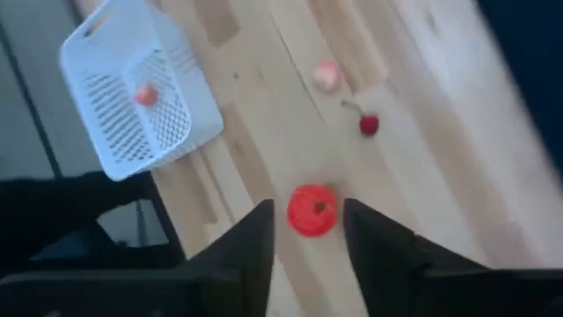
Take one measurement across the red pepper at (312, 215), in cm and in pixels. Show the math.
Physical size ≈ 5.9 cm
Edges: (312, 184), (312, 237)
Size in the image = 237 - 184 = 53 px
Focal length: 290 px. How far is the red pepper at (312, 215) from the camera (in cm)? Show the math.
Depth = focal length * physical size / size in the image = 290 * 5.9 / 53 = 32.3 cm
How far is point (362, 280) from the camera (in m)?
0.088
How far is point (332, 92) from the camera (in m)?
0.336
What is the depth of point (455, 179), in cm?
29.8
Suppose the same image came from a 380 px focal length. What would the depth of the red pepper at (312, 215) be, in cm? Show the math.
Depth = focal length * physical size / size in the image = 380 * 5.9 / 53 = 42.3 cm
